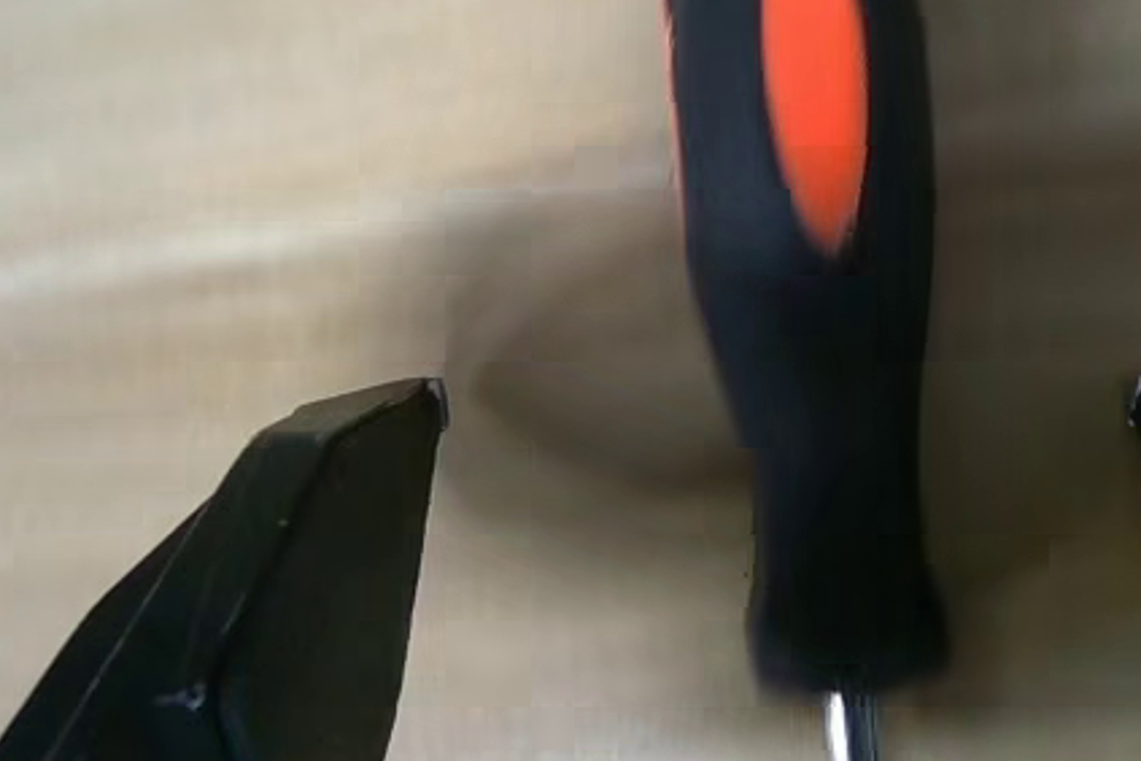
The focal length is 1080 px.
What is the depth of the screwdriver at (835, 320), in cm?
9.9
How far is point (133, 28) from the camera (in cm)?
12.7
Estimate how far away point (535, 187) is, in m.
0.12
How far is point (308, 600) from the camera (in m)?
0.07
